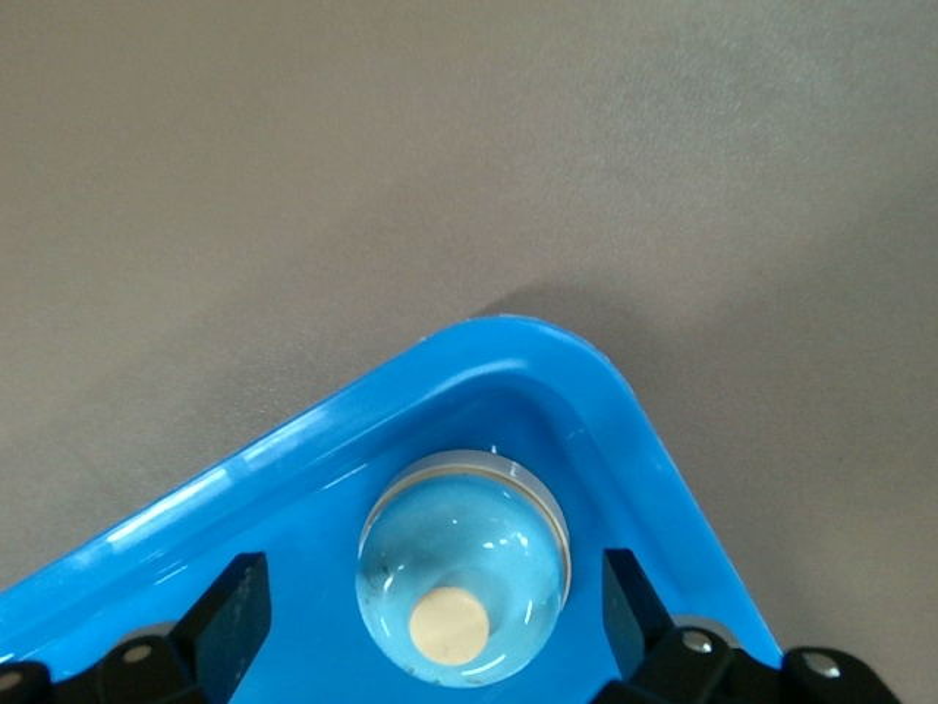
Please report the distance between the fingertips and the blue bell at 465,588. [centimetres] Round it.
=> From the fingertips, the distance to the blue bell at 465,588 comes to 3 cm.
